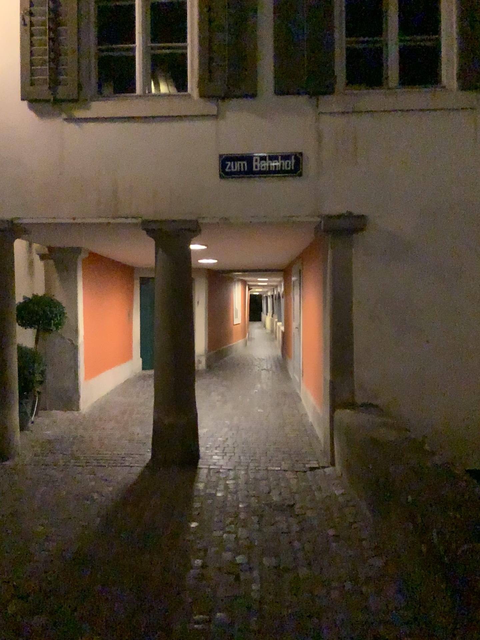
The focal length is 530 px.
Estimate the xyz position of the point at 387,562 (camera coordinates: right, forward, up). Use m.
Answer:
(0.82, 2.91, -1.37)

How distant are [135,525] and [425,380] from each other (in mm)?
2756

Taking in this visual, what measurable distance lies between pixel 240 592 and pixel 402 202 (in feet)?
11.4

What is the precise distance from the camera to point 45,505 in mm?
3844

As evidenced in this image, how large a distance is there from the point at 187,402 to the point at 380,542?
2371mm

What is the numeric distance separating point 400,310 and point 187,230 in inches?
81.6

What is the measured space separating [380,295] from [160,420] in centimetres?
232

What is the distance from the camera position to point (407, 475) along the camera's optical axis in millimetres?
2939

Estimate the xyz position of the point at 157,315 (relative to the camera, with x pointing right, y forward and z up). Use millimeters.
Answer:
(-764, 4957, -19)

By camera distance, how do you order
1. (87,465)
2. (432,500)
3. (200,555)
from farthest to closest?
(87,465), (200,555), (432,500)

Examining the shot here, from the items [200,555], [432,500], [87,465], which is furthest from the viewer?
[87,465]

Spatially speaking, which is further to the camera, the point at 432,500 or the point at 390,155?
the point at 390,155

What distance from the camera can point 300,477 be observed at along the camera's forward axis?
4.46 m

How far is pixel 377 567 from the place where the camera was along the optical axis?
9.82ft

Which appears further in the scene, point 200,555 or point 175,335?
point 175,335

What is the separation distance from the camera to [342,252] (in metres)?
4.76

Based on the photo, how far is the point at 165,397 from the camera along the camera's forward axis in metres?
4.89

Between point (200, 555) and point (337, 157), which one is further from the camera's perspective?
point (337, 157)

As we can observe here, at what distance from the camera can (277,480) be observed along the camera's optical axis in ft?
14.4

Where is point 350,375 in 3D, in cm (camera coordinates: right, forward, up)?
(101, 480, -56)

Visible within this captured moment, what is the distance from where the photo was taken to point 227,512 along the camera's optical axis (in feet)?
12.3

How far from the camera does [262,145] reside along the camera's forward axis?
189 inches

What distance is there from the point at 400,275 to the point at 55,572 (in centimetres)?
355
